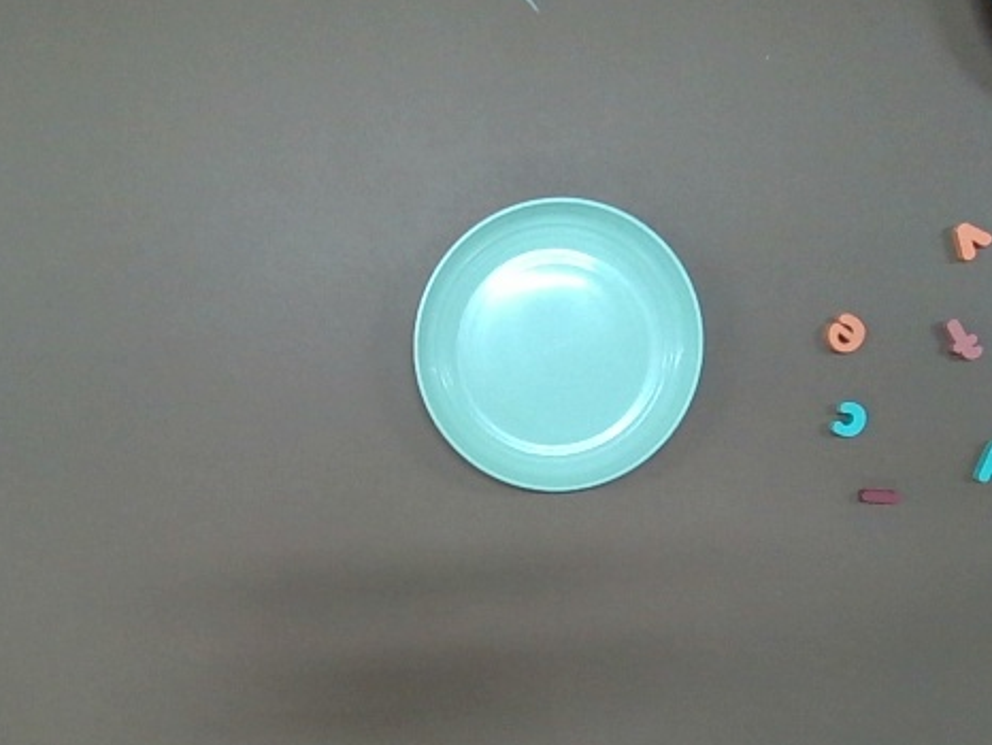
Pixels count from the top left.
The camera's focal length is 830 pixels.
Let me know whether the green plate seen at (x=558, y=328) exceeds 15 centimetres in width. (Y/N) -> Y
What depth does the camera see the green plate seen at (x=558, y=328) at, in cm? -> 57.8
